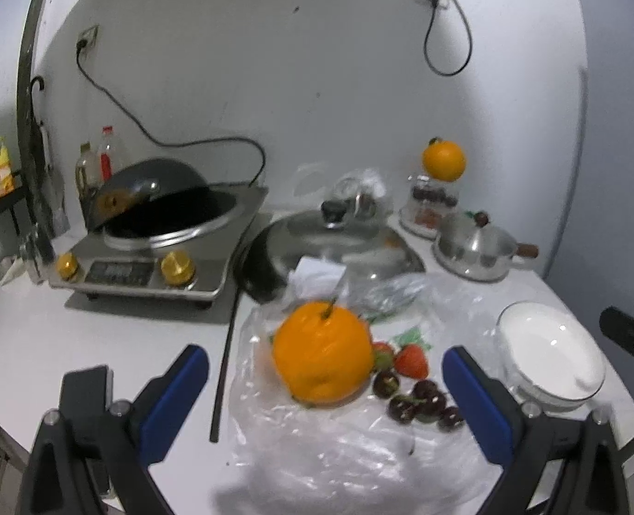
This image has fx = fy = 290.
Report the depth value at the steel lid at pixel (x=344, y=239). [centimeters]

42.2 cm

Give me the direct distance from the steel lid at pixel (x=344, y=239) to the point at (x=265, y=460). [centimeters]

31.7 cm

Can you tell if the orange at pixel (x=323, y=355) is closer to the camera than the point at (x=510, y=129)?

yes

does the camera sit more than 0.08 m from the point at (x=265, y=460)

yes

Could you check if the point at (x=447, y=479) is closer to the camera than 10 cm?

no

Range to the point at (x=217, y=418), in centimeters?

22.4 cm

